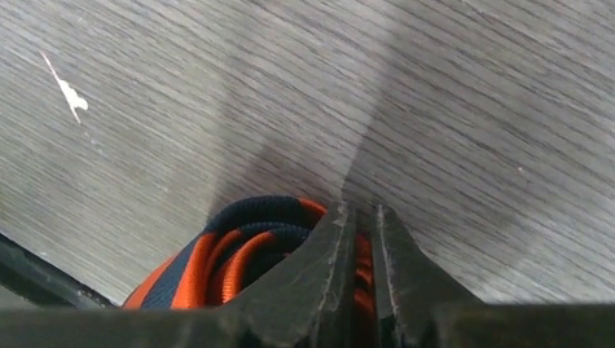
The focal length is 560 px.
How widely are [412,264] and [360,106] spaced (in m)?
0.047

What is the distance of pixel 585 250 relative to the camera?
12.6 cm

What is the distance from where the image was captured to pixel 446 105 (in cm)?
12.2

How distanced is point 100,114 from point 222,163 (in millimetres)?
43

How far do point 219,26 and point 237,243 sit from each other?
5.4 centimetres

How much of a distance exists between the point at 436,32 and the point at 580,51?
2.9 cm

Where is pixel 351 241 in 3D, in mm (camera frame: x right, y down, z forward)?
(10, 15, 126)

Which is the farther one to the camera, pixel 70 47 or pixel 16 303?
pixel 16 303

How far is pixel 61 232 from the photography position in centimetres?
23.0

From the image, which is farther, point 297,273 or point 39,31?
point 39,31

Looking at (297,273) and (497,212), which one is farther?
(497,212)

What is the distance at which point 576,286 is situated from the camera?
0.133m

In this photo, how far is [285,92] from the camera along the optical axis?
0.140 meters

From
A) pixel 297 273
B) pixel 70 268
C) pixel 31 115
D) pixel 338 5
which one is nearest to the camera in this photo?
pixel 297 273

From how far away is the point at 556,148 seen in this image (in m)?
0.115

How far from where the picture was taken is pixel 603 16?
0.315ft

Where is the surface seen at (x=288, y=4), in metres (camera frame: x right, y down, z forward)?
(-0.004, -0.038, 0.125)

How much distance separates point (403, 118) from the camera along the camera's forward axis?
12.9cm

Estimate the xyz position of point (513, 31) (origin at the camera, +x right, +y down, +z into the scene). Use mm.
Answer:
(41, -28, 105)

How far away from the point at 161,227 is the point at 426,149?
0.343 feet

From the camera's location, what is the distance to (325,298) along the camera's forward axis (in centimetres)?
8.7

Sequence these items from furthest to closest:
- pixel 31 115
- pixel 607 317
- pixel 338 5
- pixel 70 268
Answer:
pixel 70 268, pixel 31 115, pixel 338 5, pixel 607 317

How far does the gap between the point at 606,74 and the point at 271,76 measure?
76 millimetres
